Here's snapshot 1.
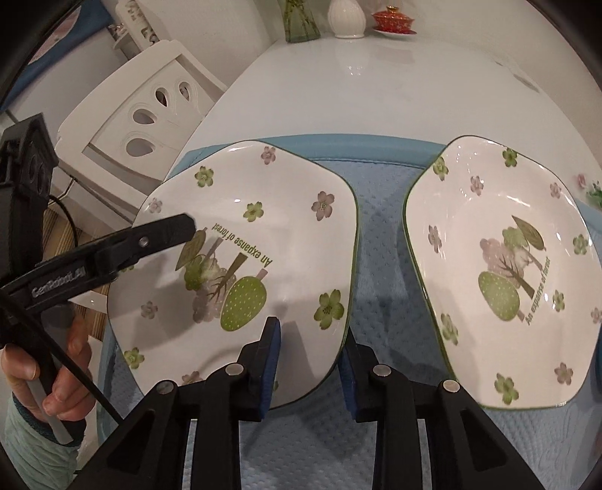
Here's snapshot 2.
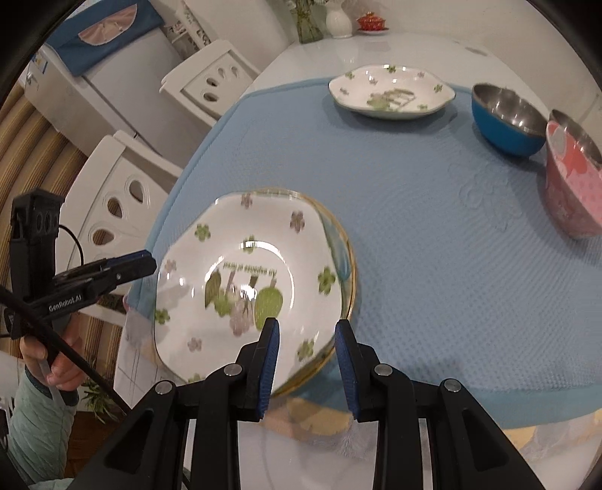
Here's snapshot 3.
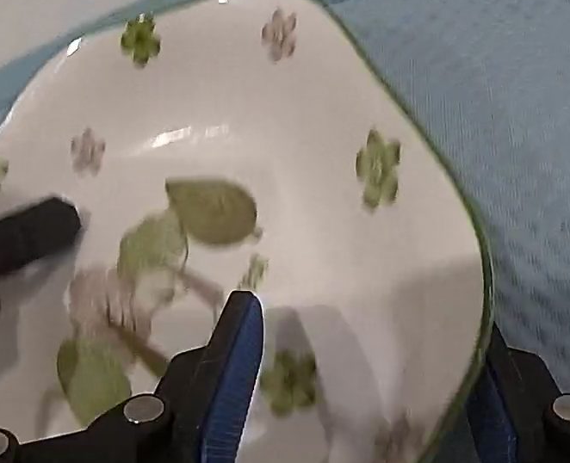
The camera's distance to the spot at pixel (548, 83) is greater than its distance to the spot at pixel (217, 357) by 0.8 in.
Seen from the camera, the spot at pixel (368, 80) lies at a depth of 4.6 in.
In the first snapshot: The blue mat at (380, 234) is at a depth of 5.2 in.
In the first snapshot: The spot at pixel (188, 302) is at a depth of 5.8 in.
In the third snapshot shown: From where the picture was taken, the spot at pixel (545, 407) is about 3.0 in away.
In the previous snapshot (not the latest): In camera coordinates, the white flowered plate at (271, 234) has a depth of 8.1 in.
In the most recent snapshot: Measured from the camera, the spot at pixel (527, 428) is 2.9 in away.
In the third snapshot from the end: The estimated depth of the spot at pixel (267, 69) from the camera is 11.7 in.
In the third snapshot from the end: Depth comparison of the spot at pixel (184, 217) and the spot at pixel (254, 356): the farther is the spot at pixel (184, 217).
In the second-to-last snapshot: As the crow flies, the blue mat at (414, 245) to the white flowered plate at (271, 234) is 4.9 in.
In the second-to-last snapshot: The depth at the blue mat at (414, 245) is 6.9 in.
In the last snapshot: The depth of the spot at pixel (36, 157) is 6.5 in.
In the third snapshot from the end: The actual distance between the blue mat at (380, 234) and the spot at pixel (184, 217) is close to 4.7 in.
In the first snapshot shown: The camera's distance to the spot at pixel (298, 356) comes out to 4.2 in.
